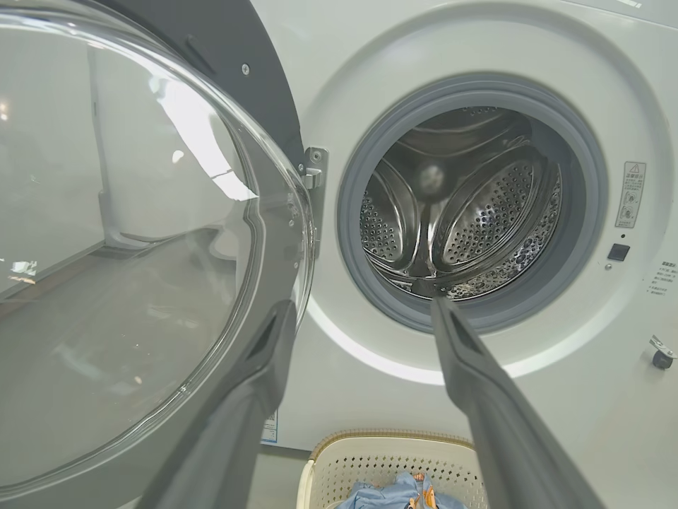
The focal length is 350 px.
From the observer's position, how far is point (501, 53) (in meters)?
0.30

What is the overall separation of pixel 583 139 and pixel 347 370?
36.5 cm

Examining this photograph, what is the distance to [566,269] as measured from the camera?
37.8cm

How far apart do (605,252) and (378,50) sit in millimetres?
320

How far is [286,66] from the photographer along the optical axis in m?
0.30

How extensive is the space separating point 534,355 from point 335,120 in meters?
0.37

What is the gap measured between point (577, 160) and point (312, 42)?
0.938 ft

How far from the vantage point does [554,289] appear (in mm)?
389

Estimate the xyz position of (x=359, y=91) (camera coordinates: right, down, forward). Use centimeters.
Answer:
(2.0, -15.1, 31.7)

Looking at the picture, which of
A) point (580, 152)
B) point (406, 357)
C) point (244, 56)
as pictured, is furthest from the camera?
point (406, 357)

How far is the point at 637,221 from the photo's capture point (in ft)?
1.13

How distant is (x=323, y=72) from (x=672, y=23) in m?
0.30

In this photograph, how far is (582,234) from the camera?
0.36 m

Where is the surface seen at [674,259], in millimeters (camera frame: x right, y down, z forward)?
(355, 5, 341)

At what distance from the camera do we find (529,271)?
439mm

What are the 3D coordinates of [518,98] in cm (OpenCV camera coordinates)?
(16.8, -14.6, 31.2)

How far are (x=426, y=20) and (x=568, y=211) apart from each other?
0.26 m

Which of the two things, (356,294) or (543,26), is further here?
(356,294)

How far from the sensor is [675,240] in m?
0.33

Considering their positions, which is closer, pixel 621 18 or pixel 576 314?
pixel 621 18

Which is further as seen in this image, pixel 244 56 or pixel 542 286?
pixel 542 286

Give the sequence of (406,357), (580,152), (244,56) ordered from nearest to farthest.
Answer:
(244,56) → (580,152) → (406,357)

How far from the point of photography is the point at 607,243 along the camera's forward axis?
0.36 m
